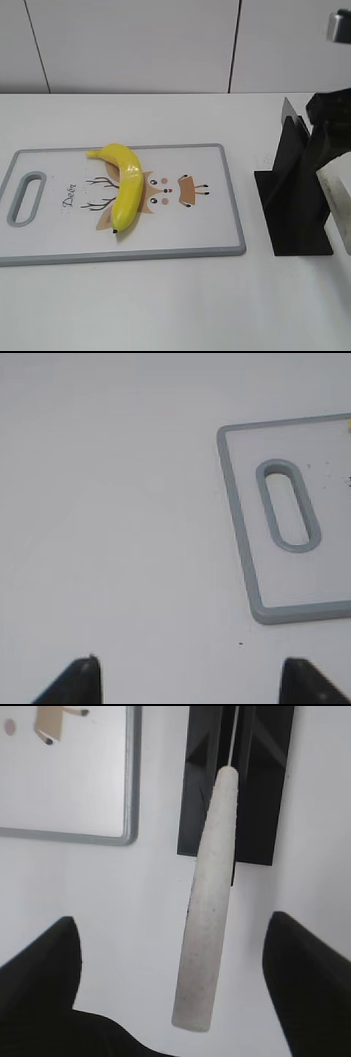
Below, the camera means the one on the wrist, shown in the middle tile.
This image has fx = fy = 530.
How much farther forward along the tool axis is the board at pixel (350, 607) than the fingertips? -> I'd say 246 mm.
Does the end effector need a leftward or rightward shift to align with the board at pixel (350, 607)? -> Should be right.
